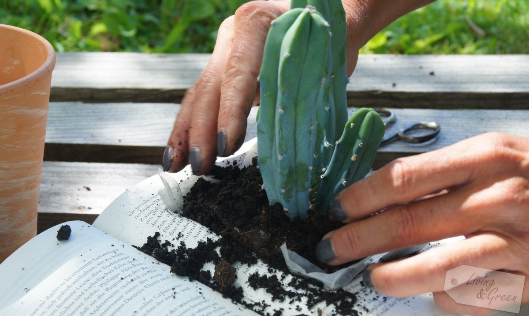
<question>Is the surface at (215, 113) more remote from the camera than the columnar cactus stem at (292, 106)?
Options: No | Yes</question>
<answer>Yes</answer>
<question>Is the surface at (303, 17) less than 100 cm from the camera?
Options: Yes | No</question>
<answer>Yes</answer>
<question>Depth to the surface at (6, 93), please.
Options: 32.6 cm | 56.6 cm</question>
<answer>56.6 cm</answer>
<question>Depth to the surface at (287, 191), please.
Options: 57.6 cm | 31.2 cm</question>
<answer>57.6 cm</answer>
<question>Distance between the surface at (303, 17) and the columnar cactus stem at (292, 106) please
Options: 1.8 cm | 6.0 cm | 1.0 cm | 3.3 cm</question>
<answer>6.0 cm</answer>
